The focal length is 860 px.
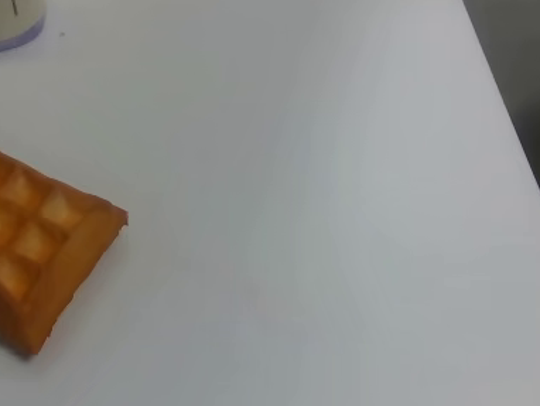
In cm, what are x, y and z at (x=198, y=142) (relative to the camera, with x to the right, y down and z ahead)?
(-3.9, -3.3, 47.0)

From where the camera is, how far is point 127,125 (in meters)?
0.474

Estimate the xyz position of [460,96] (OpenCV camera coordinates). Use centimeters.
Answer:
(10.9, -6.0, 50.6)

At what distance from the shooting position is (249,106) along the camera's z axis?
1.610 ft

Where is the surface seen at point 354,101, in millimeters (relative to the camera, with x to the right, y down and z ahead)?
(48, -58, 499)

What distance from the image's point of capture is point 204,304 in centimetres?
40.2

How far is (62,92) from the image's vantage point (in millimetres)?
487

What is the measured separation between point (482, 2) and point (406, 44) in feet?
1.133

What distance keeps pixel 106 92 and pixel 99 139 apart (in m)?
0.037

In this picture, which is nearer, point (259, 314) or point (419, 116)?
point (259, 314)

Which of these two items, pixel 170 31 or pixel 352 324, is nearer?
pixel 352 324

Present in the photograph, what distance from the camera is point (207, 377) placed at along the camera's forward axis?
37.8cm

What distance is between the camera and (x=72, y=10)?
21.05 inches

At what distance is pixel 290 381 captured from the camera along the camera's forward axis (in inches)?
14.94

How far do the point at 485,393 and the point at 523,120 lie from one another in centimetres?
67.0

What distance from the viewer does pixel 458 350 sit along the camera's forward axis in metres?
0.396

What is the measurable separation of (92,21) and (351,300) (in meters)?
0.246

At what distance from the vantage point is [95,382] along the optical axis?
0.372m

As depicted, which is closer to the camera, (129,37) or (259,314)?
(259,314)

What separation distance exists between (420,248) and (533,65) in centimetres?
56.4

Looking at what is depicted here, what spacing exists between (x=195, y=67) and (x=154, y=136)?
0.199ft
